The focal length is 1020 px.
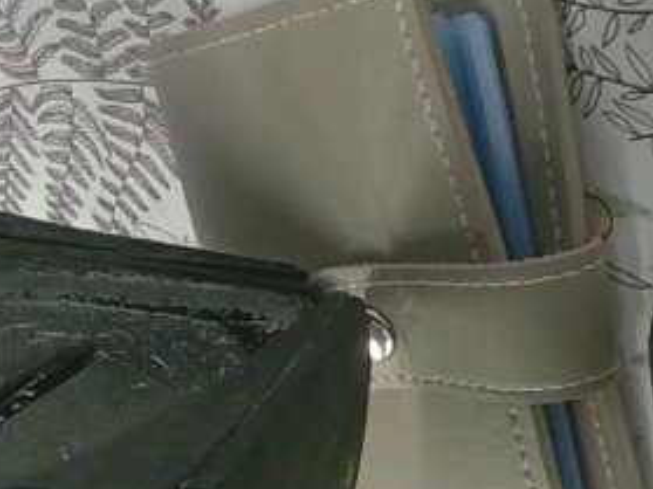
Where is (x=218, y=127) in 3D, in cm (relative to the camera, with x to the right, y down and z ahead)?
(-1.7, -2.0, 17.6)

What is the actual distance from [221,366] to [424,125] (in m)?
0.046

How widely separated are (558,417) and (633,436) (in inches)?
0.59

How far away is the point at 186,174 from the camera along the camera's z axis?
18.8 centimetres

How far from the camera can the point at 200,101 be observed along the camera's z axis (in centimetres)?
17.8

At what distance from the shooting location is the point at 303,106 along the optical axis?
16.0cm

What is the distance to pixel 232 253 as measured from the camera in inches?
6.56

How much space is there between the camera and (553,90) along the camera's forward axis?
145 mm

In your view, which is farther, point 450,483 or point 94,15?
point 94,15

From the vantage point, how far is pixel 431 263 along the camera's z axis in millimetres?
152

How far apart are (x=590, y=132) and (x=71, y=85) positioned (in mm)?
131

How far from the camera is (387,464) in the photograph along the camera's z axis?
0.172 meters

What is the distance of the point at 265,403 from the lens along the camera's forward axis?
0.336ft

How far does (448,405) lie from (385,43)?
0.186 feet

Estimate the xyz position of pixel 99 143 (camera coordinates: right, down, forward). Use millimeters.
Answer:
(-49, -23, 235)

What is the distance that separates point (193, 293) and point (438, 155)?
4.1 cm

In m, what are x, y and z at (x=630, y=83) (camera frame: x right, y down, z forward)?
(0.044, -0.023, 0.140)

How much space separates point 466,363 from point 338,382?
32 millimetres

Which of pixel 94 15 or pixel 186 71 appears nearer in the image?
pixel 186 71

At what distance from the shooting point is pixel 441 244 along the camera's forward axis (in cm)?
15.0
